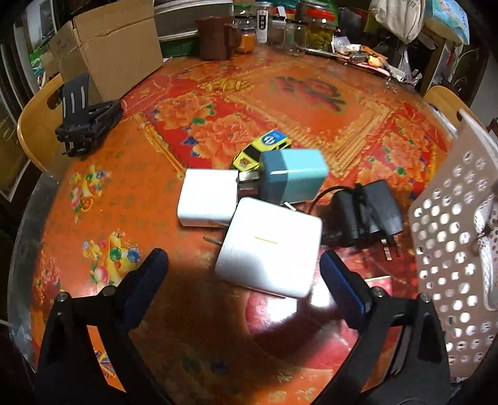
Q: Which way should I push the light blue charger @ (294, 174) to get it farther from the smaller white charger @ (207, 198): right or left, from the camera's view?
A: right
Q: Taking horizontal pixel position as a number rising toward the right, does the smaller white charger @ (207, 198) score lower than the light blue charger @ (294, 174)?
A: yes
